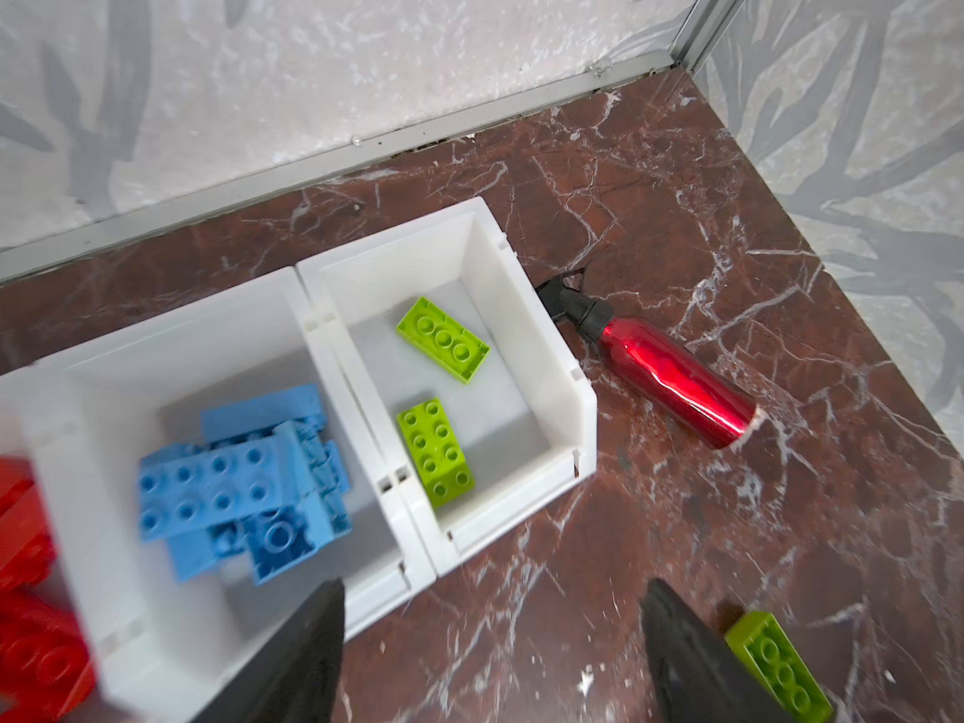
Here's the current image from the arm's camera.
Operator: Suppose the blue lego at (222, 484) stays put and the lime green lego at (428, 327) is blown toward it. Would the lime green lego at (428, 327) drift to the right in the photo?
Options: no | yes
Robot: no
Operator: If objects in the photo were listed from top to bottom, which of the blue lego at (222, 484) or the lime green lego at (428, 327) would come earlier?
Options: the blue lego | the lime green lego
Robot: the lime green lego
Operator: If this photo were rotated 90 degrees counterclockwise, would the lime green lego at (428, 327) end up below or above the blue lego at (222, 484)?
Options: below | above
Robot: above
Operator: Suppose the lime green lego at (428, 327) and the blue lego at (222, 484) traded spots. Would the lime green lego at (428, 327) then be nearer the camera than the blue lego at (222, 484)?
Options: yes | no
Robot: yes
